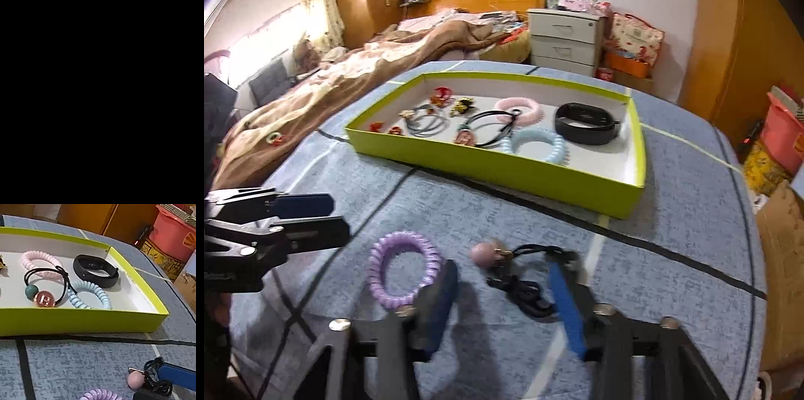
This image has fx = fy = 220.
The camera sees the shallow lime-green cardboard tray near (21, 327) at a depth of 6 in.
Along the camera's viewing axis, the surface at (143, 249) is 48 in out.
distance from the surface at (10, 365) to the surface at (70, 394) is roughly 2 in
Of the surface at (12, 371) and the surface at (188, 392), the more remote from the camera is the surface at (188, 392).
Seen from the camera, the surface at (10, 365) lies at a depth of 6 in.
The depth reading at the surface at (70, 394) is 6 in.
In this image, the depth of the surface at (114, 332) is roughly 9 in.
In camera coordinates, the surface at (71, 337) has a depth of 8 in.
